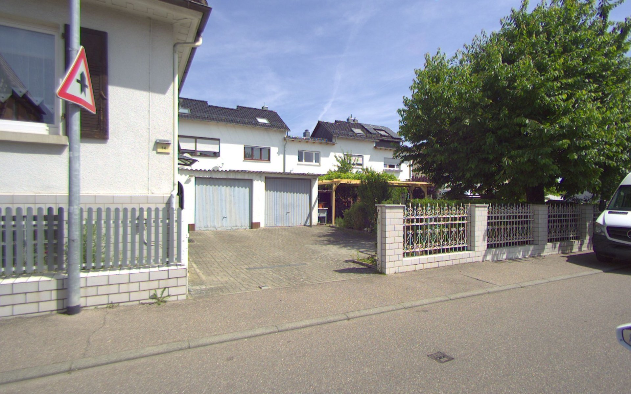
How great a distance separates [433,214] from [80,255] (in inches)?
271

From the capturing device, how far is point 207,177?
1383 cm

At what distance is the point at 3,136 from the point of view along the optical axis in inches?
182

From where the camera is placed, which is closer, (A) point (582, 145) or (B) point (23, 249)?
(B) point (23, 249)

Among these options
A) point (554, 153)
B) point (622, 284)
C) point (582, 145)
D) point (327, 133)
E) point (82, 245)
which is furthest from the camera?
point (327, 133)

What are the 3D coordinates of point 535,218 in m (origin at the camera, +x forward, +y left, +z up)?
(9.57, -6.44, -0.53)

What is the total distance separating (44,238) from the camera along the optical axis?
4.08 metres

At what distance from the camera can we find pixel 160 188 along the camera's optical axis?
568 cm

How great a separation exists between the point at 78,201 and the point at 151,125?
1629 mm

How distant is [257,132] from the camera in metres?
28.8

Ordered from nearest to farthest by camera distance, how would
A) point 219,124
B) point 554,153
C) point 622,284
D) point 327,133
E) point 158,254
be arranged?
1. point 158,254
2. point 622,284
3. point 554,153
4. point 219,124
5. point 327,133

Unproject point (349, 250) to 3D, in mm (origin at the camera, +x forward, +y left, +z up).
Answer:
(9189, -908, -1392)

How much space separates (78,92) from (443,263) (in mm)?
7461

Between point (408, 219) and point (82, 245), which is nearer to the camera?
point (82, 245)

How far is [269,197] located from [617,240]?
12156 millimetres

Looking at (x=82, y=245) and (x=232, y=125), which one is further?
(x=232, y=125)

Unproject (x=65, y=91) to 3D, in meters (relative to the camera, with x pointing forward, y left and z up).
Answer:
(4.12, 3.22, 1.32)

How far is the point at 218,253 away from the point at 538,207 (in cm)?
933

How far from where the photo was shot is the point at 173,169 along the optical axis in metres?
5.82

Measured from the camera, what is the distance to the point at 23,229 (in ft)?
13.2

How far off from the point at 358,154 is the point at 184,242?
1198 inches

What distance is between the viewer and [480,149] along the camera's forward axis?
9.85m

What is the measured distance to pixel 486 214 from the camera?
29.2 feet
